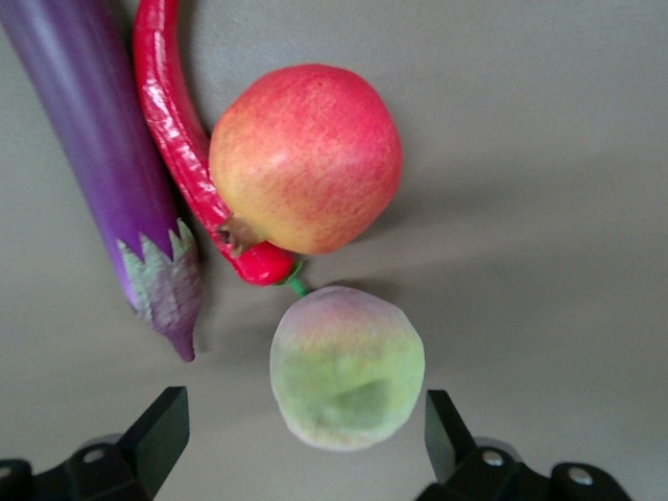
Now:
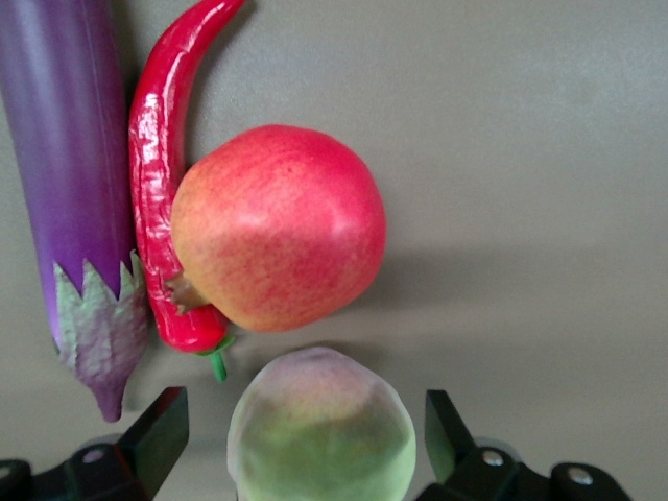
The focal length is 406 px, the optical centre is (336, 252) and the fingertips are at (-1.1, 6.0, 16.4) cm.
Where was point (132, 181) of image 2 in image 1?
[165, 160]
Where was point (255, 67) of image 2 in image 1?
[240, 35]
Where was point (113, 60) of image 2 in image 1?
[124, 58]
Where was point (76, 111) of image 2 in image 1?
[103, 108]
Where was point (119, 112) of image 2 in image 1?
[136, 102]
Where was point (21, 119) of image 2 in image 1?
[62, 124]
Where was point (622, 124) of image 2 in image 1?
[622, 20]
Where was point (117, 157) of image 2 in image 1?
[145, 141]
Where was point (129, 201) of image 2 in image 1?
[169, 177]
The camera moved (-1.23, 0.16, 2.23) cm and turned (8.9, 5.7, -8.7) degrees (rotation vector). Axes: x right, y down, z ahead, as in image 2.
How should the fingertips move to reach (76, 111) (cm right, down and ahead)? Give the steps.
Match in image 1: (103, 108)
Lens distortion: small
Corrected for the turn = (103, 108) rotated by (-8.9, -5.7, 8.7) degrees = (80, 133)
Shift in y = 133 − 111 = 22 px
Pixels from centre = 133 − 252 = -119 px
Depth = (focal length × move down − pixels from centre × move ahead) / shift = (406 × 0.16 − (-119) × 2.23) / 22 = (64.96 − (-265.37)) / 22 = 330.33 / 22 = 15.0 cm
Right of the camera = (x − centre x) × depth / focal length = (76 − 336) × 15.0 / 406 = -9.6 cm
Down from the camera = (y − centre y) × depth / focal length = (111 − 252) × 15.0 / 406 = -5.2 cm
Offset = (right, down, depth) − fingertips = (-9.6, -5.2, 15.0) − (-1.1, 6.0, 16.4) = (-8.5, -11.2, -1.4) cm
Would closing now pinch that exact spot? no
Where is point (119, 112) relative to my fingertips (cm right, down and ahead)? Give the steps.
Match in image 1: (136, 102)
Lens distortion: small
Corrected for the turn = (136, 102) rotated by (-8.9, -5.7, 8.7) degrees = (116, 133)
Shift in y = 133 − 112 = 21 px
Pixels from centre = 133 − 252 = -119 px
Depth = (focal length × move down − pixels from centre × move ahead) / shift = (406 × 0.16 − (-119) × 2.23) / 21 = (64.96 − (-265.37)) / 21 = 330.33 / 21 = 15.7 cm
Right of the camera = (x − centre x) × depth / focal length = (119 − 336) × 15.7 / 406 = -8.4 cm
Down from the camera = (y − centre y) × depth / focal length = (112 − 252) × 15.7 / 406 = -5.4 cm
Offset = (right, down, depth) − fingertips = (-8.4, -5.4, 15.7) − (-1.1, 6.0, 16.4) = (-7.3, -11.4, -0.7) cm
Would closing now pinch that exact spot? no
